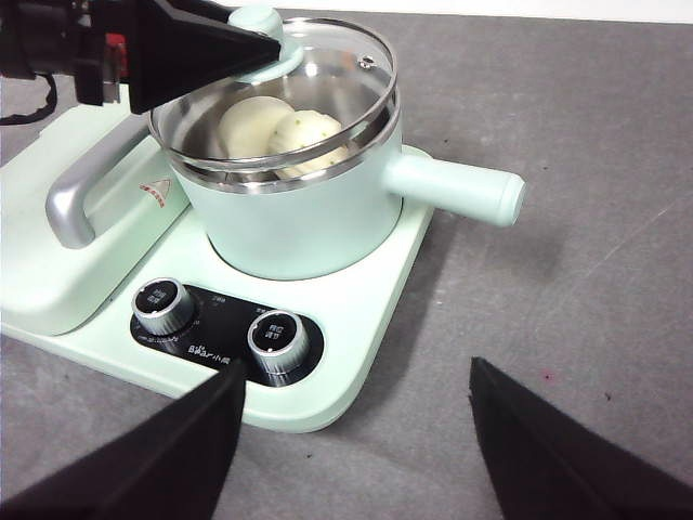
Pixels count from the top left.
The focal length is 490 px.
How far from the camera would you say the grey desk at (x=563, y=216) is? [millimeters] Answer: about 420 mm
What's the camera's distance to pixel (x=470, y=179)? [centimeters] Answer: about 28.5 cm
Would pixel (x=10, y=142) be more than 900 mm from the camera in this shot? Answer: no
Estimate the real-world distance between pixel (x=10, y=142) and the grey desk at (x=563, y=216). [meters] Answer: about 0.640 m
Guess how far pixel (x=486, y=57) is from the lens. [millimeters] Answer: about 610 mm
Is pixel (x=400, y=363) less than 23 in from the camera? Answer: yes
